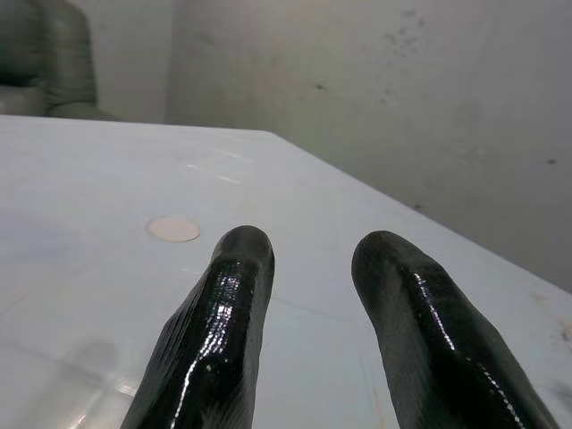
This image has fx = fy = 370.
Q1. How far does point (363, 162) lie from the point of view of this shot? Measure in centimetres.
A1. It's 93.2 centimetres away.

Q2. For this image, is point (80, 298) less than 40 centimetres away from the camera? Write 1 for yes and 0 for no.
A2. 1

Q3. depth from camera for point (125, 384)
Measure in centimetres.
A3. Close to 18.5 centimetres.

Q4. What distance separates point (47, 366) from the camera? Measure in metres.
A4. 0.184 metres or so.

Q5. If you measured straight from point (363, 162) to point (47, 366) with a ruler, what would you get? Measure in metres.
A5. approx 0.836 metres

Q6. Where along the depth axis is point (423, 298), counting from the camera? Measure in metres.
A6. Estimated at 0.069 metres.

